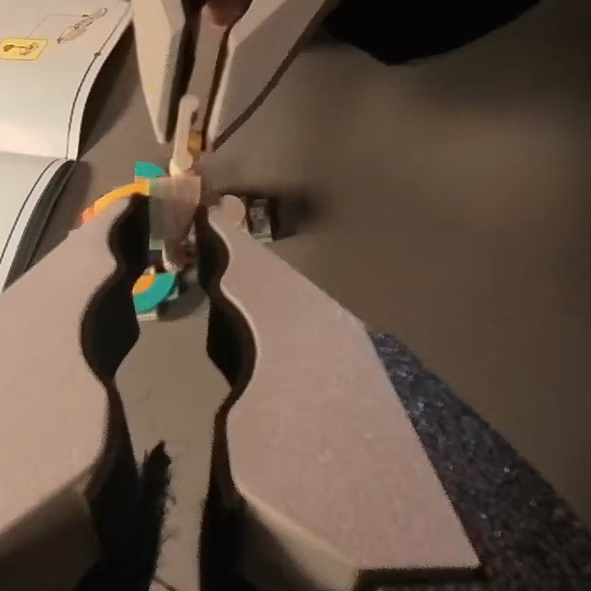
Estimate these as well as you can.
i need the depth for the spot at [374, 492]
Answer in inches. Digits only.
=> 3.0
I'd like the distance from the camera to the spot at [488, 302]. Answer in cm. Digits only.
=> 22.0
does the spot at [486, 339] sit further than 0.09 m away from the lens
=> Yes.
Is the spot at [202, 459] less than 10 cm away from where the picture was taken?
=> No.
